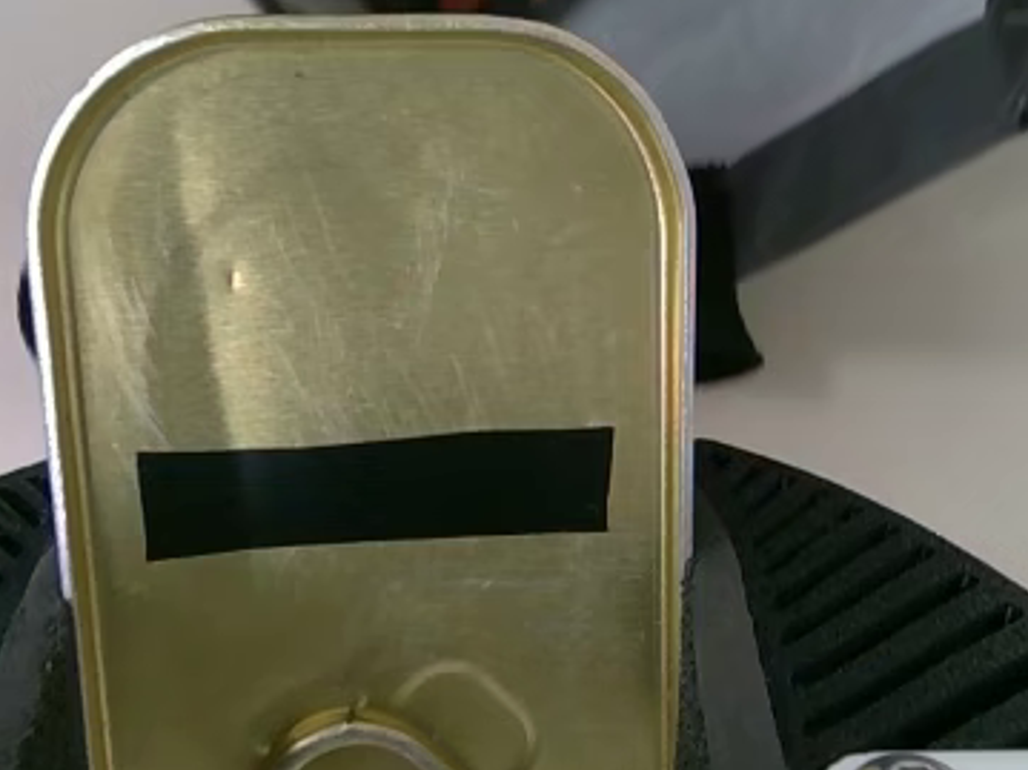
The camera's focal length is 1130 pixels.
Estimate the physical length of the plain black strip located at [473, 482] from the picture. 41mm.
Give the depth of the plain black strip located at [473, 482] relative to the camera. 99mm.
